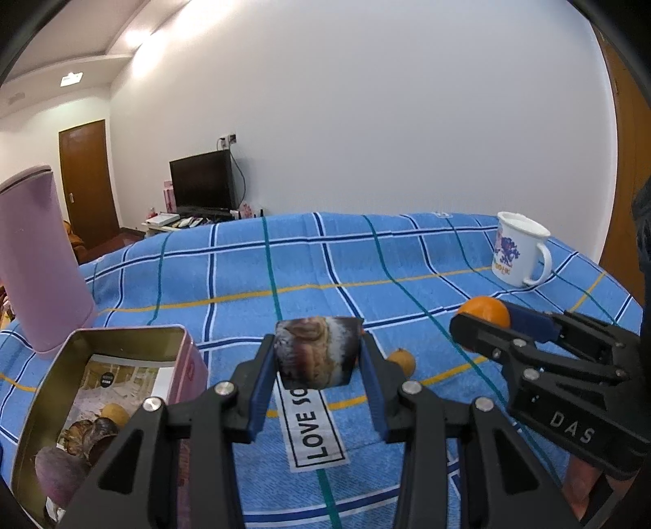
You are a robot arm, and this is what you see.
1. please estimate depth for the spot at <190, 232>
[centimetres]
33.7 centimetres
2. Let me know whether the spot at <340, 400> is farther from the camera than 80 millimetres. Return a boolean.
true
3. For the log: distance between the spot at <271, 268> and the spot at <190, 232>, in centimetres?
14.4 centimetres
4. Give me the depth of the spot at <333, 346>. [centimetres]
11.0 centimetres
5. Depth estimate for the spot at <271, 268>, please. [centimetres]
32.1 centimetres
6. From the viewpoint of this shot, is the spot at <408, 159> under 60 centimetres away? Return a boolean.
false
